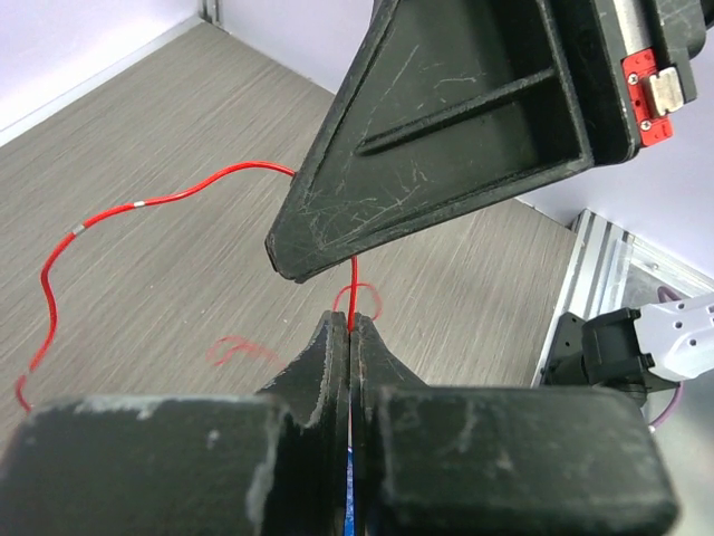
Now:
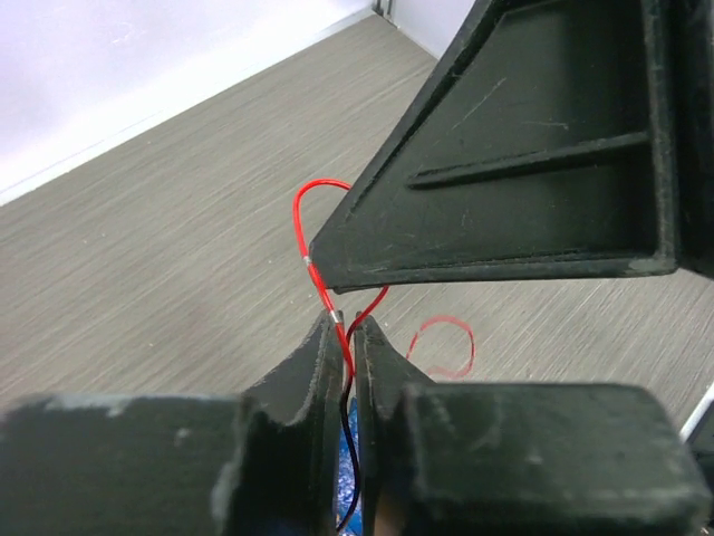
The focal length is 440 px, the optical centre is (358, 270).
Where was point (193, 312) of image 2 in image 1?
[76, 357]
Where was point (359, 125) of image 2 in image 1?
[214, 134]
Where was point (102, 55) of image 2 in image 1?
out of view
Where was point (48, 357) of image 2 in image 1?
out of view
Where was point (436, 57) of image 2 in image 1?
[275, 59]
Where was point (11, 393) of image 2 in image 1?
out of view
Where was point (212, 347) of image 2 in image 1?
[108, 389]
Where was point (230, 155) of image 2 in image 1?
[78, 184]
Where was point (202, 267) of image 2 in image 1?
[75, 308]
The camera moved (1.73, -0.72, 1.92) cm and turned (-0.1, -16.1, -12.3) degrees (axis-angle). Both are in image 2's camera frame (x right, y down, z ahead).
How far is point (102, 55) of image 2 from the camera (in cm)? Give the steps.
In image 1: out of view, so can't triangulate
Depth by eye: about 51.7 cm
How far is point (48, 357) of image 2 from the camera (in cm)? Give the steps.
In image 1: out of view, so can't triangulate
Depth by eye: about 44.2 cm
